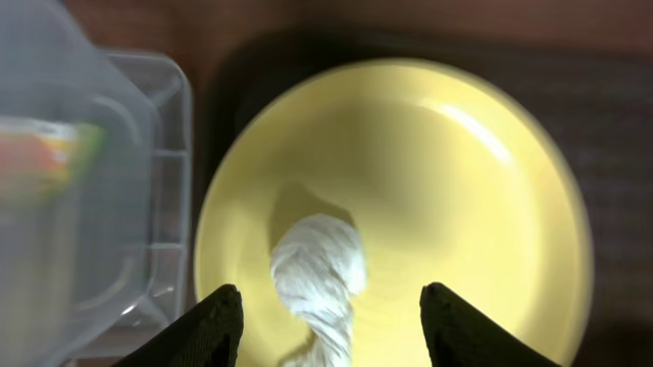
The depth of the point at (378, 190) is 17.4 cm.
In camera coordinates, the point at (195, 206) has a depth of 15.6 cm.
From where the picture was taken, the point at (14, 286) is about 14.7 cm away.
Looking through the camera, the point at (409, 120) is about 17.5 cm away.
The distance from the camera to the point at (140, 116) is 16.0 cm.
From the point at (16, 204) to the point at (409, 120) it is 19.1 cm.
Relative to the camera, the point at (16, 204) sits at a depth of 14.9 cm.
In the real scene, the point at (378, 190) and the point at (195, 206) are separated by 9.1 cm, point to point.
